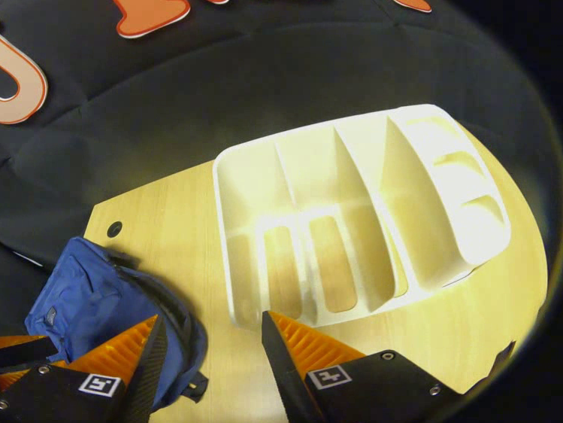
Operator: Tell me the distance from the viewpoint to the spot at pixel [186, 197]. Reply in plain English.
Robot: Somewhere near 51.8 cm.
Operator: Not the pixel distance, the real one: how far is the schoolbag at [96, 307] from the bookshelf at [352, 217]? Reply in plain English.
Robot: Roughly 44.5 cm.
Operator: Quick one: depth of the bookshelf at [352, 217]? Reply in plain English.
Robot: Roughly 37.6 cm.
